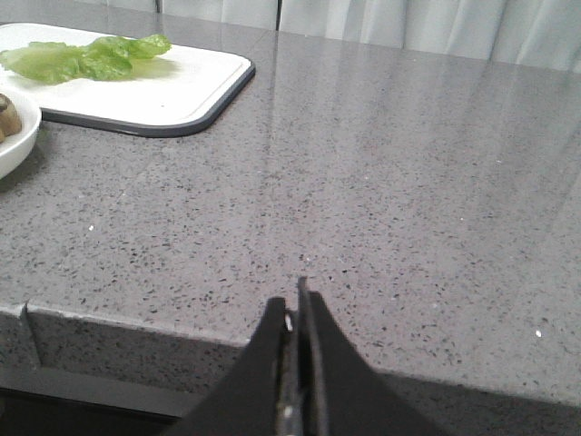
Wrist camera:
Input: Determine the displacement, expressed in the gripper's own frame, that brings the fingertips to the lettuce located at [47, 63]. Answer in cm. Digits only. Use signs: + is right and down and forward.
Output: [-21.2, -5.1, 30.8]
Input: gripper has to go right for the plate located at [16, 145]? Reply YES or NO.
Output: NO
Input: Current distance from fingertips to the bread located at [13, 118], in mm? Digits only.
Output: 282
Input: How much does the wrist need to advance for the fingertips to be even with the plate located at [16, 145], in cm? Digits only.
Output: 15.6
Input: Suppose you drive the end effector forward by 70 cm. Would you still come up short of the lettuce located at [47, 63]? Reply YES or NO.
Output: NO
